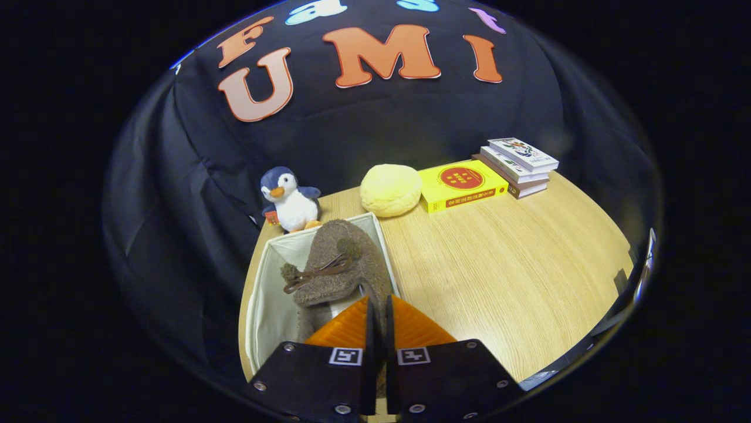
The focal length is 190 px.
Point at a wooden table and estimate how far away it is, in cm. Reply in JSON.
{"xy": [499, 269], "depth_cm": 32.9}
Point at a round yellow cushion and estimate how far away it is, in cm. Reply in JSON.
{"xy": [391, 189], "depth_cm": 44.7}
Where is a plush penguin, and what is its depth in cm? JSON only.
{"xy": [291, 200], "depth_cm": 47.9}
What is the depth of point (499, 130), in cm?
61.8
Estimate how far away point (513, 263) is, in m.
0.33
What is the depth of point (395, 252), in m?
0.42
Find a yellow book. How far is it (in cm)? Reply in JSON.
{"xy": [462, 184], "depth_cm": 50.8}
